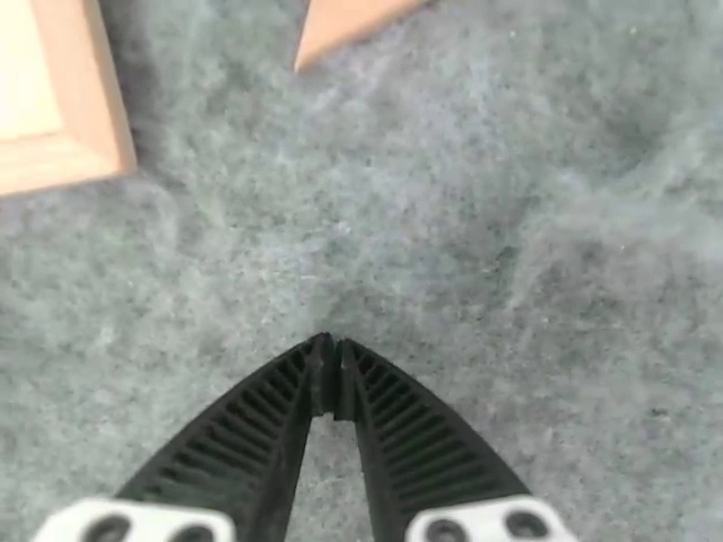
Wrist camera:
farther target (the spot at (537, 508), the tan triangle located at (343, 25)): the tan triangle located at (343, 25)
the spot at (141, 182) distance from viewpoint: 11.4 centimetres
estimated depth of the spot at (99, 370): 12.0 centimetres
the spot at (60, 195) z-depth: 11.3 centimetres
